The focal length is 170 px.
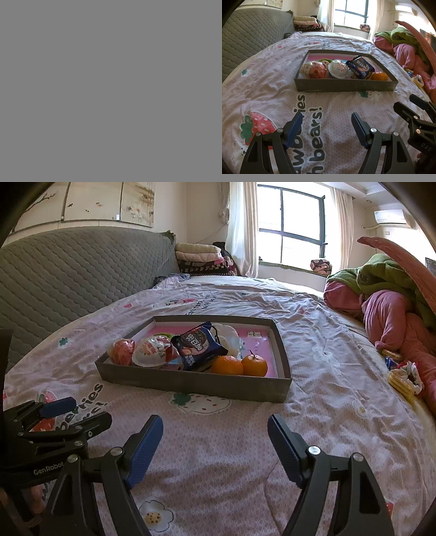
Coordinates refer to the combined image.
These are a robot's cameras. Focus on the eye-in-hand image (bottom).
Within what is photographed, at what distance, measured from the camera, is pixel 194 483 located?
0.384 feet

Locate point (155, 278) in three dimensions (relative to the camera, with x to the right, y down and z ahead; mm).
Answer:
(-520, -792, 1191)

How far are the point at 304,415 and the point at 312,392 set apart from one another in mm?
49

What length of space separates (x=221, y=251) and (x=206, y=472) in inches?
88.09

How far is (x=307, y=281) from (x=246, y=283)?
1944 mm

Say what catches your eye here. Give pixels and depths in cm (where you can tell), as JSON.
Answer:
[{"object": "white-lidded cup", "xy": [150, 355], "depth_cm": 22.3}, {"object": "grey quilted headboard", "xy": [68, 277]}, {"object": "grey tray", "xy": [191, 385], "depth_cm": 21.0}, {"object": "blue biscuit packet", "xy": [197, 346], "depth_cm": 22.9}, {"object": "red-and-white wrapped snack", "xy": [121, 352], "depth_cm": 22.9}, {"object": "window", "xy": [295, 228]}]

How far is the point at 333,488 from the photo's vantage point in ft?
0.316

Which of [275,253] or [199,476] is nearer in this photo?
[199,476]

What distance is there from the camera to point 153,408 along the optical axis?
19.2cm

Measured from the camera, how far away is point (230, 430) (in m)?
0.166

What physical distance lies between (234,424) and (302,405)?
93 mm

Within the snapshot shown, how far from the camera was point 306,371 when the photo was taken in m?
0.251

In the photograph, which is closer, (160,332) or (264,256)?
(160,332)

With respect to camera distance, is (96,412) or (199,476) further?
(96,412)

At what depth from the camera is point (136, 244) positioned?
895mm

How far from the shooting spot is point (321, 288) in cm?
222.6

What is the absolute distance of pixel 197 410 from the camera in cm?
19.2

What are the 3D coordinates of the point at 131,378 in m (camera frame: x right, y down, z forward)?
(-0.127, 0.009, 0.226)
